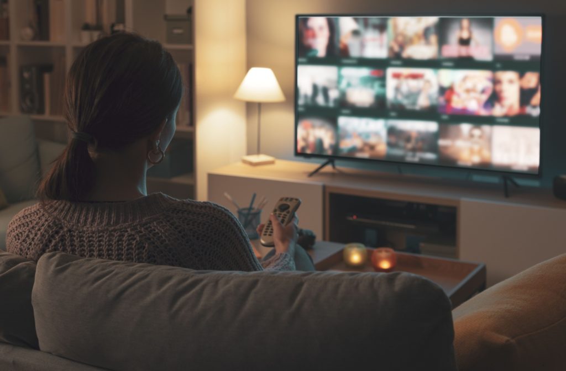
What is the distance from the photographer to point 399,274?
0.95 metres

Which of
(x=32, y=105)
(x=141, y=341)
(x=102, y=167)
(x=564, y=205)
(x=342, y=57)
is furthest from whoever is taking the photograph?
(x=32, y=105)

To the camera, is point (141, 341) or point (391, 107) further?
point (391, 107)

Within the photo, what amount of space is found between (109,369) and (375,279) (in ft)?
1.33

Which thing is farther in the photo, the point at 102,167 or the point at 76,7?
the point at 76,7

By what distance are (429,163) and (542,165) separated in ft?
1.79

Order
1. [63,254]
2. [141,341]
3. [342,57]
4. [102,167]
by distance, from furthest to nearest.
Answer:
[342,57] → [102,167] → [63,254] → [141,341]

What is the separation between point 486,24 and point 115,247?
108 inches

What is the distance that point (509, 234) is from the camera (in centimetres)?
352

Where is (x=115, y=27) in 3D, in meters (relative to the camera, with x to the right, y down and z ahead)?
(-0.97, -0.91, 4.59)

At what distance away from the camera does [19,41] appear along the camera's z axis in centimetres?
479

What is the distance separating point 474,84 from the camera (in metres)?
3.75

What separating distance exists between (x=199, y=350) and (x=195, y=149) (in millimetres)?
3389

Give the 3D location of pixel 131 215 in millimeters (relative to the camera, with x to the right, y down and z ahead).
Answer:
(-269, 54, 1417)

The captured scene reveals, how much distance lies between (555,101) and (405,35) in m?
0.78

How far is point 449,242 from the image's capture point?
12.3ft

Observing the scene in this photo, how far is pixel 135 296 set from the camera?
3.57 feet

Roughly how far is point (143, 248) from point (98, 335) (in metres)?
0.29

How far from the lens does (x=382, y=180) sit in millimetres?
4066

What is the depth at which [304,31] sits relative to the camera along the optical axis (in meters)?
4.16

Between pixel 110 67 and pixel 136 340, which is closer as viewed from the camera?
pixel 136 340

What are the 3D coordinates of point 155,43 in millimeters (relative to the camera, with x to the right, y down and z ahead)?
(-239, -265, 1485)

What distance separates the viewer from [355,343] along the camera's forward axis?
0.92 m
